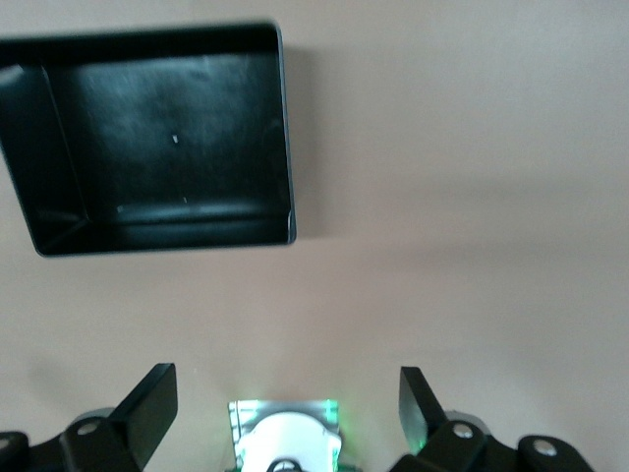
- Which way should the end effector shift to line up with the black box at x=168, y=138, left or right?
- left
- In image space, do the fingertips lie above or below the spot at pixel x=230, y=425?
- above
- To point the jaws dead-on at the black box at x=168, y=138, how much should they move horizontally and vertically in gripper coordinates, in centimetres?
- 18.6 centimetres left; 15.3 centimetres up
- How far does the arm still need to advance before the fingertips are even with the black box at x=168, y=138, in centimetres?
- approximately 37.0 centimetres
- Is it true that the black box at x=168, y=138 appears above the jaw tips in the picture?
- yes
